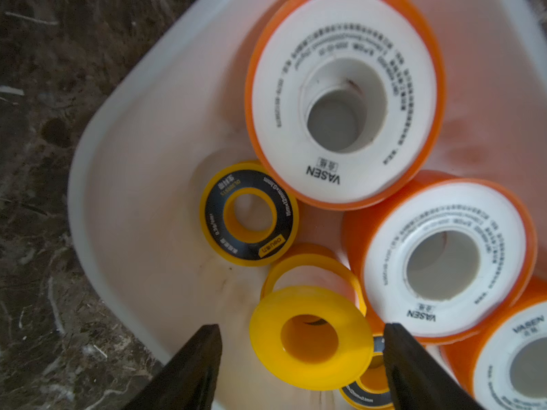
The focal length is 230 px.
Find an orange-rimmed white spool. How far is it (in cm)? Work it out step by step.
Position in the image: (345, 80)
Edge pixels: (244, 105), (444, 105)
Size in pixels = 444 - 244 = 200 px
Physical size ≈ 7.3 cm
Distance = focal length × physical size / size in pixels = 230 × 7.3 / 200 = 8.4 cm
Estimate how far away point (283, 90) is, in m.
0.08
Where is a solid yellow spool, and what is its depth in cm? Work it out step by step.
Position in the image: (317, 357)
Edge pixels: (249, 326), (373, 349)
Size in pixels = √((373 - 249)² + (349 - 326)²) = 126 px
Physical size ≈ 5.8 cm
Distance = focal length × physical size / size in pixels = 230 × 5.8 / 126 = 10.6 cm
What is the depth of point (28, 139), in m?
0.14
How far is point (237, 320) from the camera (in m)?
0.12
